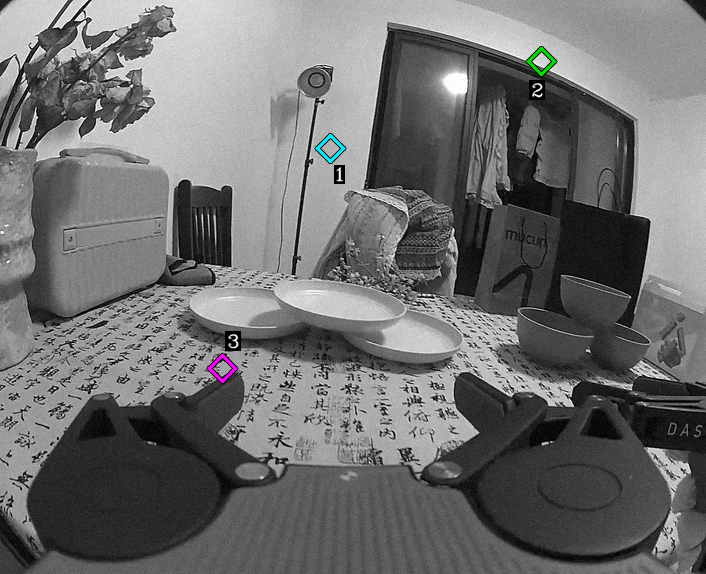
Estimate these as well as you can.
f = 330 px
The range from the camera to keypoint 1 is 1.97 m.
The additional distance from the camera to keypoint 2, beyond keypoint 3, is 1.46 m.
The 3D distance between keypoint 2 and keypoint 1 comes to 1.92 m.
